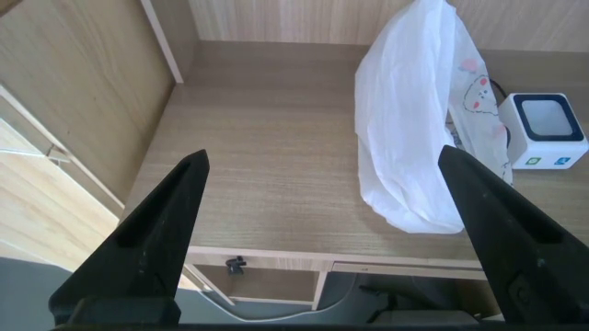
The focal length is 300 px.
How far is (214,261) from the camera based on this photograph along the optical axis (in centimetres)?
46.5

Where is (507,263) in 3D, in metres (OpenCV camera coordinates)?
(0.061, 0.026, 0.086)

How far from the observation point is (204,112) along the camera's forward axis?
0.527 meters

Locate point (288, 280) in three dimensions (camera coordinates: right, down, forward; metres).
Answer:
(-0.010, 0.330, 0.923)

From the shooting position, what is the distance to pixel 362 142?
46.1 cm

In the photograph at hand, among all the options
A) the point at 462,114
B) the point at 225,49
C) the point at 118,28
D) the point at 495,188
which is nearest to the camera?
the point at 495,188

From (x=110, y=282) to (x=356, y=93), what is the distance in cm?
47.2

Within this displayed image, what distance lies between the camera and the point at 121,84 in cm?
44.3

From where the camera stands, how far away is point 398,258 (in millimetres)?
389

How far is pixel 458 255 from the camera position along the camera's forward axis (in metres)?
0.389

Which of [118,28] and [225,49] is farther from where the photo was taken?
[225,49]

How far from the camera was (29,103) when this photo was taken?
1.029 ft

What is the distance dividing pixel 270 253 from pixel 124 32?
1.227ft

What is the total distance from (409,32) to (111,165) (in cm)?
44.5

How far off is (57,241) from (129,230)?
0.763m

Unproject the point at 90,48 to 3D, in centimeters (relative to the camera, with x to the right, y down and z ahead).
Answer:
(-25.2, -15.6, 38.0)

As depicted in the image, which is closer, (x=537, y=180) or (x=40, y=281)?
(x=537, y=180)

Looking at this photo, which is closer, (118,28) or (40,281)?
(118,28)

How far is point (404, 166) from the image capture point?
360 mm

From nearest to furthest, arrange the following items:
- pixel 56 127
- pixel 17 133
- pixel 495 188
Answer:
pixel 495 188, pixel 17 133, pixel 56 127

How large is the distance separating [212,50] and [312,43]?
209 millimetres

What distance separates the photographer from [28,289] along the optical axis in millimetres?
1055

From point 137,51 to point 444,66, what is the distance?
17.13 inches
